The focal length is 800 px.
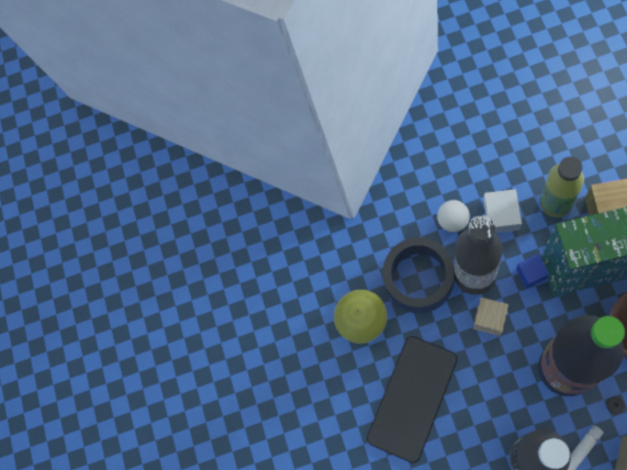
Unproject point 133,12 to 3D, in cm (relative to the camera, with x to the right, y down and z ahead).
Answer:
(-18.2, -22.5, 81.4)

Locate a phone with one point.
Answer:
(412, 399)

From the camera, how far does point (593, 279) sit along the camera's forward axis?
1.05m

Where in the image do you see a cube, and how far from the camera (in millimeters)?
[491, 316], 1077 millimeters

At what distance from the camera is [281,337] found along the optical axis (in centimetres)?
115.5

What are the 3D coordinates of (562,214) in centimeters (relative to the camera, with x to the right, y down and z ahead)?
(35.8, -2.9, 113.0)

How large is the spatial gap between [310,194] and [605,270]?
0.42 meters

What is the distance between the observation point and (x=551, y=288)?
110.6 centimetres

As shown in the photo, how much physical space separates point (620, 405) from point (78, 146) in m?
0.90

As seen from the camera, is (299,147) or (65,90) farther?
(65,90)

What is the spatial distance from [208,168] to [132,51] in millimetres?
337

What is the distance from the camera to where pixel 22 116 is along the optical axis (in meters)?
1.33

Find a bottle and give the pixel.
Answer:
(582, 355)

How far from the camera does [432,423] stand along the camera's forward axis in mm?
1080

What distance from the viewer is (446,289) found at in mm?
1088

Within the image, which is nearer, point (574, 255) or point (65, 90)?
point (574, 255)

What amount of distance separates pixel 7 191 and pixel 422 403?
2.387ft

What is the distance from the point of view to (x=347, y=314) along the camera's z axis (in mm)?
1082

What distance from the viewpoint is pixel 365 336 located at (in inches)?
42.67
